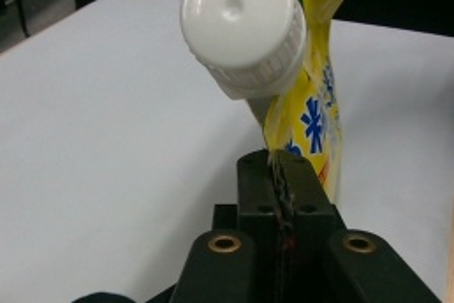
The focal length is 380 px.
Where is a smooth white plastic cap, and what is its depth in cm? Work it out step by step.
Position in the image: (243, 25)
Endpoints: (182, 29), (305, 29)
Span in the image = 305 − 182 = 123 px
True span ≈ 2.8 cm
Depth = focal length × true span / span in the image = 380 × 2.8 / 123 = 8.7 cm
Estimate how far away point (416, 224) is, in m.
0.26
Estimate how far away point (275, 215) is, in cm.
8.2
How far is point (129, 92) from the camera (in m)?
0.39
